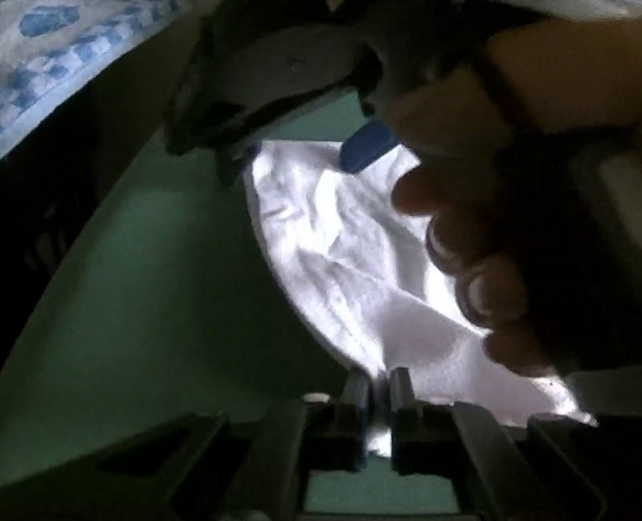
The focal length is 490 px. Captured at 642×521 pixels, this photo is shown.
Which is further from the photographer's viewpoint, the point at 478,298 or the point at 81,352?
the point at 81,352

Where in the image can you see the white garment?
(358, 276)

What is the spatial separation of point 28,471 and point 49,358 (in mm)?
44

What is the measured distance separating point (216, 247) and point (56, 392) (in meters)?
0.09

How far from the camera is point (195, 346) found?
0.572 ft

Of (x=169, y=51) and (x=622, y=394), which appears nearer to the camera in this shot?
(x=622, y=394)

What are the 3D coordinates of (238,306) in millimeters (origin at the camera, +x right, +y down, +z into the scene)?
(-33, 18, 191)

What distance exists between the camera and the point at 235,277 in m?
0.20

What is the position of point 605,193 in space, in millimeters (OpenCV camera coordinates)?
(51, -12, 78)

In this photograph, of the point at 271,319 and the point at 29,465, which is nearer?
the point at 29,465

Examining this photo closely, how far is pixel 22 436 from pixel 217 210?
0.13 metres

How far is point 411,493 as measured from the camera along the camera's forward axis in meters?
0.14

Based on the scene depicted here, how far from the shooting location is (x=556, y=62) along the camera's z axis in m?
0.08

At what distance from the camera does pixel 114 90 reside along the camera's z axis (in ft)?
2.13

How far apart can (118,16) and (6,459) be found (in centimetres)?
45.2

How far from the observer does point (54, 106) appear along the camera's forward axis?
32.5cm

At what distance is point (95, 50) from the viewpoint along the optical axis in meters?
0.38

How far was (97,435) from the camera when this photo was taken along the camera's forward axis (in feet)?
0.47
